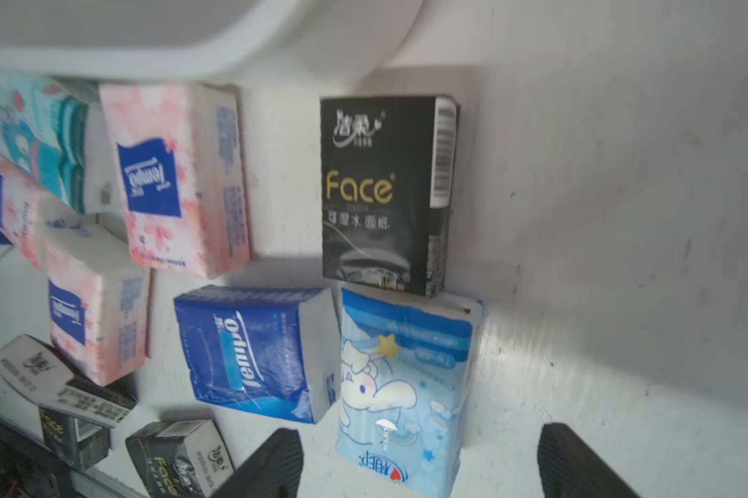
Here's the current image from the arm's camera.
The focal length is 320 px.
<question>What is the current distance between the fingertips and the black packet at (385, 190)?</question>
<answer>0.073 metres</answer>
<question>What is the distance between the camera and the light-blue cartoon packet at (406, 391)?</question>
<answer>0.121 metres</answer>
